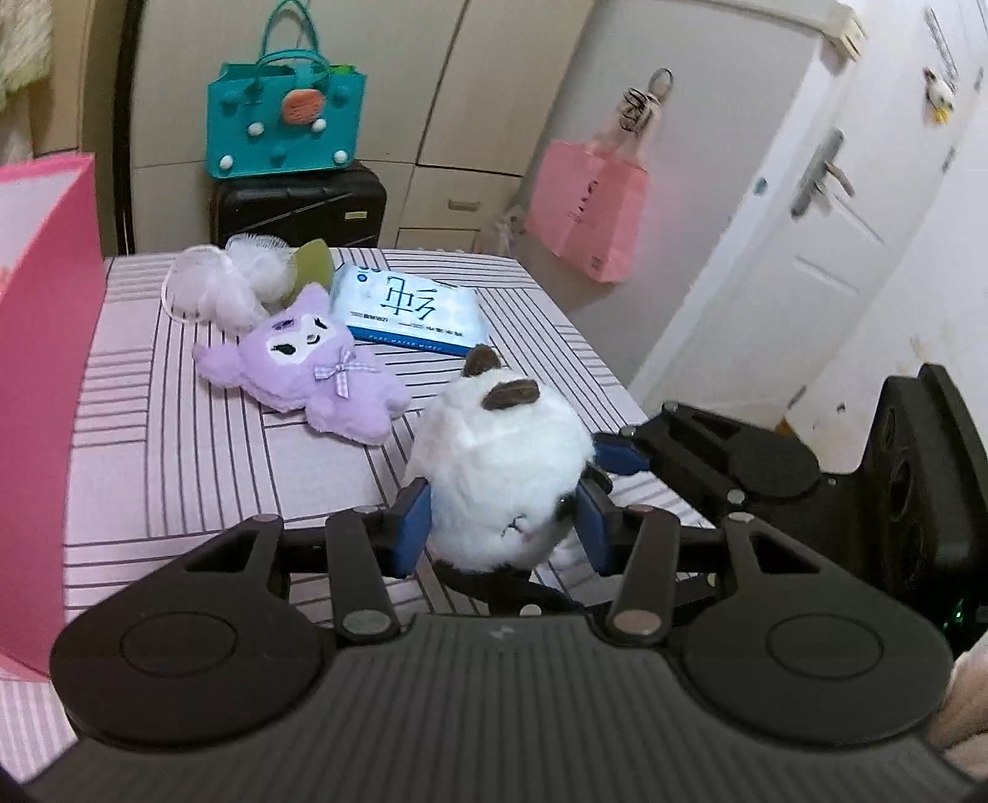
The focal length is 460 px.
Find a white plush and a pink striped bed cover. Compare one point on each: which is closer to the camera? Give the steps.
White plush: at (501, 458), depth: about 14.4 cm
Pink striped bed cover: at (186, 445), depth: about 20.6 cm
Depths: 14.4 < 20.6
Answer: white plush
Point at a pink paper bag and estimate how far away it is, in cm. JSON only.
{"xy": [587, 210], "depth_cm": 97.1}
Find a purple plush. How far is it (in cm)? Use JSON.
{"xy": [309, 365], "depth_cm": 23.5}
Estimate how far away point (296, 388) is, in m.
0.23
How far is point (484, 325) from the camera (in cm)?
36.7
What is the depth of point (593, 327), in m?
1.09
